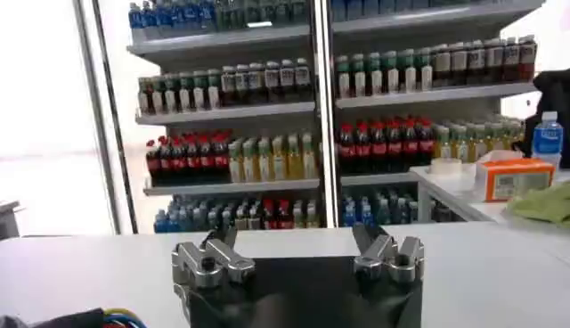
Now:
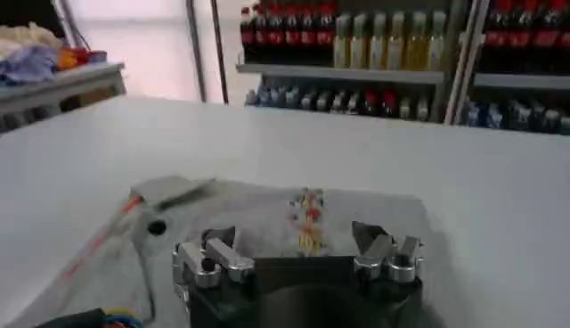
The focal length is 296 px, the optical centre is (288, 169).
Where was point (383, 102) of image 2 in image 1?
[280, 207]
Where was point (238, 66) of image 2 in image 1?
[145, 190]
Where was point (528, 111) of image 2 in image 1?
[386, 200]
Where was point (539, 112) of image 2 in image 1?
[394, 199]
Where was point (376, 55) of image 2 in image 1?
[265, 170]
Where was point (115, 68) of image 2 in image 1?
[7, 207]
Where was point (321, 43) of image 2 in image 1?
[218, 164]
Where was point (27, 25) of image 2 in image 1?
out of view
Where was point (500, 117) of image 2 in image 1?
[369, 207]
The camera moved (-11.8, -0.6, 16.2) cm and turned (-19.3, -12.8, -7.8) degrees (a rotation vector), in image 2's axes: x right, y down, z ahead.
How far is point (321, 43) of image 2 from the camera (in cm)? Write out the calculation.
Match in image 1: (218, 164)
Lens distortion: small
Corrected for the turn = (218, 164) rotated by (19.3, 12.8, 7.8) degrees = (292, 56)
Parallax in x = 292 - 321 = -29 px
Pixels from centre = 292 - 288 = 4 px
Depth = (focal length * move right - pixels from centre * move ahead) / parallax = (296 * (-11.8) - 4 * 16.2) / (-29) = (-3492.8 - 64.8) / (-29) = -3557.6 / (-29) = 122.7 cm
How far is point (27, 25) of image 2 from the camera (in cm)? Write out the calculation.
Match in image 1: out of view, so can't triangulate
Estimated depth ~ 112.5 cm
